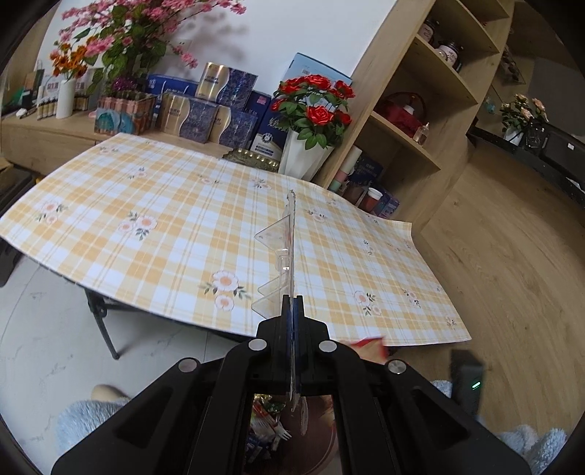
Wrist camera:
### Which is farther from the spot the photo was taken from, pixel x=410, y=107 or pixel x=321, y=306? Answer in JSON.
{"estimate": "pixel x=410, y=107"}

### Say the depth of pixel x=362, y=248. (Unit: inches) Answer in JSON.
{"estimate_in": 23.7}

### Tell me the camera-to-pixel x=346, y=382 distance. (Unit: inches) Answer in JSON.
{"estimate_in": 2.3}

